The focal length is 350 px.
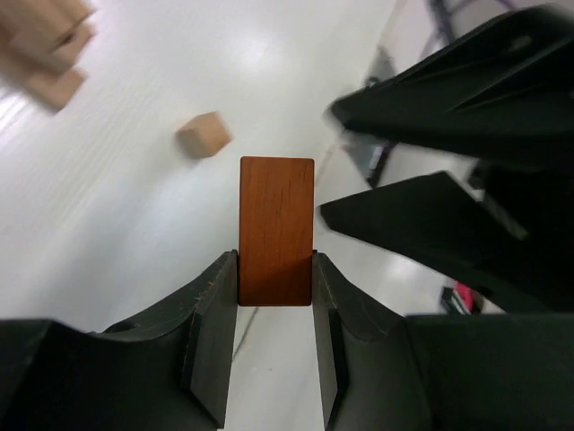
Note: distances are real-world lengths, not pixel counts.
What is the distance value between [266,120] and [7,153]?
23.9cm

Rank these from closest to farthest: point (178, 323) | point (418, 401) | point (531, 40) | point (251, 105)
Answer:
point (418, 401)
point (178, 323)
point (531, 40)
point (251, 105)

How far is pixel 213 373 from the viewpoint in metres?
0.097

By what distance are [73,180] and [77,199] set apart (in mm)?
15

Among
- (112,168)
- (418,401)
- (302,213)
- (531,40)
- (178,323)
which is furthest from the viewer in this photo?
(112,168)

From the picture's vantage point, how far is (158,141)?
0.994 ft

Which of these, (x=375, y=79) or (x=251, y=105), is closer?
(x=251, y=105)

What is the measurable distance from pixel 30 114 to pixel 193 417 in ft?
0.814

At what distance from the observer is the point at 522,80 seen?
0.298ft

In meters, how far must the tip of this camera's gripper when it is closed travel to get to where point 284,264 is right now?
0.010

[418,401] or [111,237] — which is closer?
[418,401]

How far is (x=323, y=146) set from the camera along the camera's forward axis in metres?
0.470

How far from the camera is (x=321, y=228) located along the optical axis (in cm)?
46.5

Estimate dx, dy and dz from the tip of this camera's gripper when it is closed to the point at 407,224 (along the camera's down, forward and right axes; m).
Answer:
(-0.015, 0.014, 0.061)

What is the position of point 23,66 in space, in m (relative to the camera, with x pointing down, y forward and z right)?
(-0.095, 0.222, -0.170)

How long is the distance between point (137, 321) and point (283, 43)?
39.9 cm

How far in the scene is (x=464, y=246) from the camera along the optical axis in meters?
0.155

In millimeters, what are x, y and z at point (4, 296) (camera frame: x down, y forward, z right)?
(54, 231, -190)

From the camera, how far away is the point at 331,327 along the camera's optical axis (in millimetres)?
76

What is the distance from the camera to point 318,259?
0.424ft

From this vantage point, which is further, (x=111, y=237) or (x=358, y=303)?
(x=111, y=237)

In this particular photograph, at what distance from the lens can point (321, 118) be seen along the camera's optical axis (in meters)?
0.464

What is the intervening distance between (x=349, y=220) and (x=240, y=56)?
0.272m

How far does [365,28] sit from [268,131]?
0.271 meters

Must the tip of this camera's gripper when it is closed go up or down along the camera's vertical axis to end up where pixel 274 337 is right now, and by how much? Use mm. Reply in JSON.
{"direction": "down", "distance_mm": 124}

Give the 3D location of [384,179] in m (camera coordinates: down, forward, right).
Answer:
(-0.060, 0.577, 0.154)

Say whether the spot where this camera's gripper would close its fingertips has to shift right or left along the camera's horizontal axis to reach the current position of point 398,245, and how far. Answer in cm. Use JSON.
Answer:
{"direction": "right", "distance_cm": 5.5}
